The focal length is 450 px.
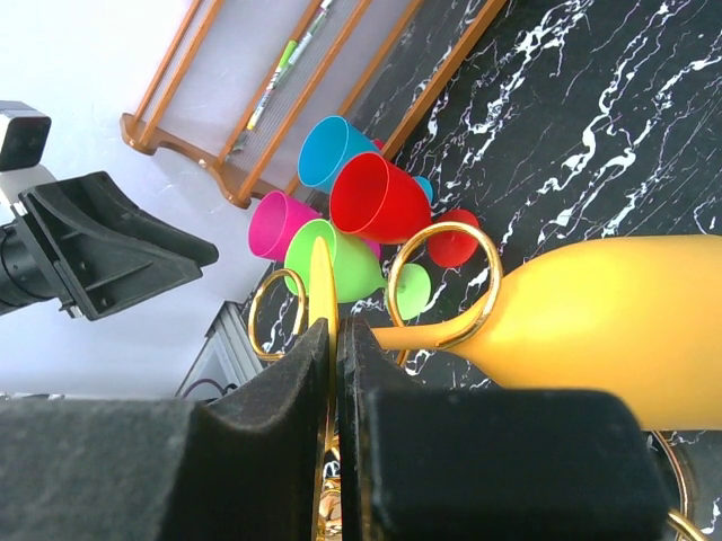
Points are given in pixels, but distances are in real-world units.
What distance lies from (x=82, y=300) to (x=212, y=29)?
18.13 inches

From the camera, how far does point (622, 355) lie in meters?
0.147

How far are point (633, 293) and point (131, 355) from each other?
0.905m

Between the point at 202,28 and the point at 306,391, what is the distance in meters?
0.557

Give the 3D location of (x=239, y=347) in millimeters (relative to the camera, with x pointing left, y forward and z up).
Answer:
(229, 831, -137)

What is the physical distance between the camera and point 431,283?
0.552 m

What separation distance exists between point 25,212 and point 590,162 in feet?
1.614

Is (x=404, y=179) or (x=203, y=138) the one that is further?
(x=203, y=138)

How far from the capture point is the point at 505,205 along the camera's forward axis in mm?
506

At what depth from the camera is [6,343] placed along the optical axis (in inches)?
28.63

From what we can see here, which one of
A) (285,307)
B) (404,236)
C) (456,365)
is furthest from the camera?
(285,307)

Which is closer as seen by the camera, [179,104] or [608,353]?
[608,353]

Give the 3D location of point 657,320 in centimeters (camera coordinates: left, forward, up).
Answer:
(-9.8, 14.6, -1.5)

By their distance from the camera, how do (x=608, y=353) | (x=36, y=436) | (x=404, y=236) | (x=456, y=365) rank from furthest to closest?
1. (x=456, y=365)
2. (x=404, y=236)
3. (x=608, y=353)
4. (x=36, y=436)

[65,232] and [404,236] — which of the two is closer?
[65,232]

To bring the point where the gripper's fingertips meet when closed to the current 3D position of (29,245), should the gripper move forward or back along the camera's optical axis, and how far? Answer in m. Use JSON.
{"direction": "forward", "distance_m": 0.156}

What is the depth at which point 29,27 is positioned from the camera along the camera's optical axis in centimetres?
52.3

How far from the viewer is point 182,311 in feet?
2.811

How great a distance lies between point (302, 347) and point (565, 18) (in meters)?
0.570

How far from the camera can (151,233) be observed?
0.357 metres

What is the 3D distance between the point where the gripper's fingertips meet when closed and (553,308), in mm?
76

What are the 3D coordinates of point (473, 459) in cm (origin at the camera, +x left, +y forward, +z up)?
(-0.8, 3.1, -1.3)

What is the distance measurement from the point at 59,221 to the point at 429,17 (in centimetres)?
60.4

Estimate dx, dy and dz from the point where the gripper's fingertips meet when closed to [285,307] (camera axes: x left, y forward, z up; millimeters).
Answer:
(121, 608, -38)

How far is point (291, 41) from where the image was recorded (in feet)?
2.090

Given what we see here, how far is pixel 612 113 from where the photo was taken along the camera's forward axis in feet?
1.464

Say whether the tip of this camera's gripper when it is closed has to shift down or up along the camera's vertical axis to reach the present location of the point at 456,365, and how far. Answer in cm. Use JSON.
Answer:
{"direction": "down", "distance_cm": 8.6}
